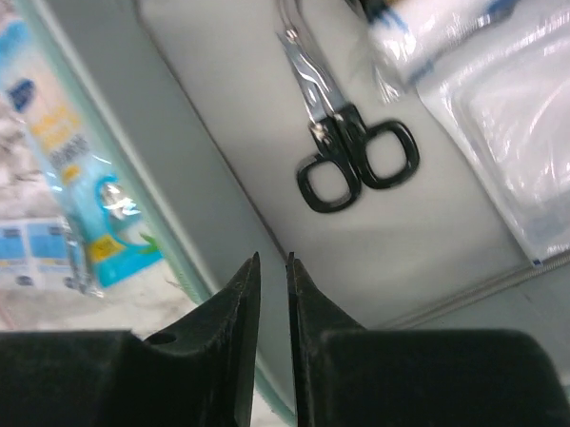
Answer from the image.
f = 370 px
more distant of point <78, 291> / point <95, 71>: point <78, 291>
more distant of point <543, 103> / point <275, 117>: point <275, 117>
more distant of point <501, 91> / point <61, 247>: point <61, 247>
